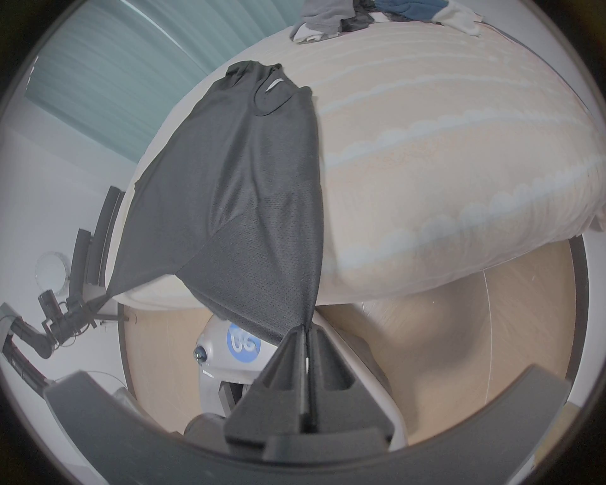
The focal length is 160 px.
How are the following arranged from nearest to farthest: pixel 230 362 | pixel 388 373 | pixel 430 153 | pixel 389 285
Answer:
pixel 430 153
pixel 389 285
pixel 230 362
pixel 388 373

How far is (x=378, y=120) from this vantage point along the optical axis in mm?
111

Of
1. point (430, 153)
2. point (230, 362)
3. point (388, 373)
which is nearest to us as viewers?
point (430, 153)

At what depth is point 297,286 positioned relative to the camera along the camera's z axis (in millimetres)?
108

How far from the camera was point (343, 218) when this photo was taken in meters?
0.107

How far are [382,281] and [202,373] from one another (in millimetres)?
511

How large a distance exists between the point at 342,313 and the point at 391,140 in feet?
1.560

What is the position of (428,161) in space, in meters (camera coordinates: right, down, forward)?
(0.087, -0.056, 0.089)

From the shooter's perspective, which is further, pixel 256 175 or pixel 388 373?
pixel 388 373

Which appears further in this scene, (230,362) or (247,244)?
(230,362)

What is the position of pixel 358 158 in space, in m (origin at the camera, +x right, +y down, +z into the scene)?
(0.041, -0.062, 0.110)

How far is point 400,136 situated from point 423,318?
1.568 ft

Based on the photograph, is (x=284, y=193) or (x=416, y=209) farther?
(x=284, y=193)

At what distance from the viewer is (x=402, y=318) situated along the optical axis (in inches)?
15.53

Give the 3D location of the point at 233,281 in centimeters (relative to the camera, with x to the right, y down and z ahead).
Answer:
(-6.0, 3.3, 13.3)

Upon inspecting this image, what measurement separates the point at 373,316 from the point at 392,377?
204 mm

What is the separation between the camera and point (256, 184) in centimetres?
14.0

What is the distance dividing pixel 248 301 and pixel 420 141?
18.2 cm

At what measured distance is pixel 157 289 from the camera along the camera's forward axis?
0.663 feet

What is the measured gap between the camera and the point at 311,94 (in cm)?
15.6

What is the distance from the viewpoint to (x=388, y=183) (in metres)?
0.098

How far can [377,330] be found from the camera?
0.414 meters
